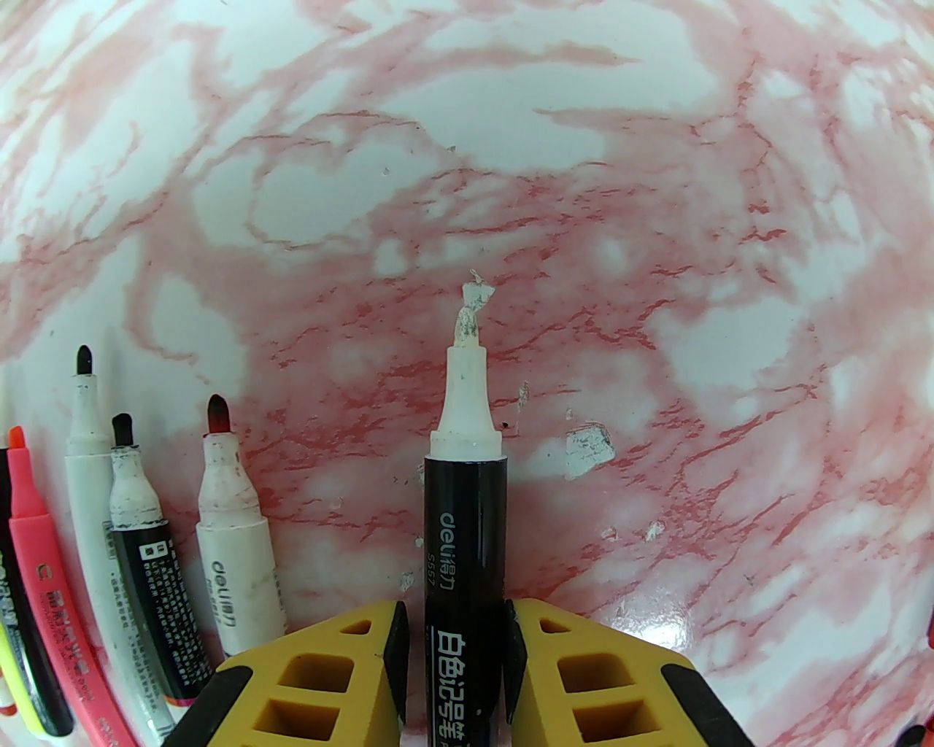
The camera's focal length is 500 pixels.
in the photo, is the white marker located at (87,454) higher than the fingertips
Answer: yes
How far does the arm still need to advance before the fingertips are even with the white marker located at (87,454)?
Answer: 13 millimetres
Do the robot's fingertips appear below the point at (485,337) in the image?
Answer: yes
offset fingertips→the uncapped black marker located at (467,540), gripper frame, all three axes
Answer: right 7 millimetres, up 21 millimetres and back 2 millimetres
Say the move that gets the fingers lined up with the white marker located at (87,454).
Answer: left 80 millimetres and up 26 millimetres
